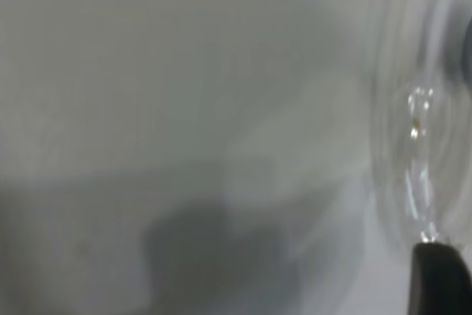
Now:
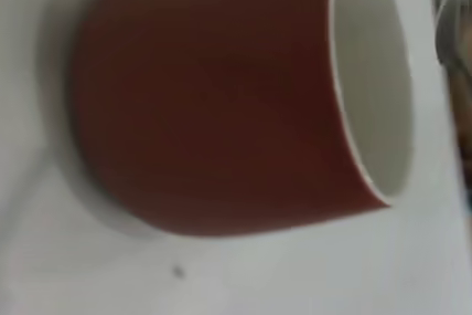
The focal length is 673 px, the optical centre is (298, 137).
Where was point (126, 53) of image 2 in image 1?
out of view
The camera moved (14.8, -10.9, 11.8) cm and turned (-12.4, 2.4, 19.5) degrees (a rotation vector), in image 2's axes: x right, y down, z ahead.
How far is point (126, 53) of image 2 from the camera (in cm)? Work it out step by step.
Match in image 1: out of view, so can't triangulate
Estimated depth ≈ 18.6 cm
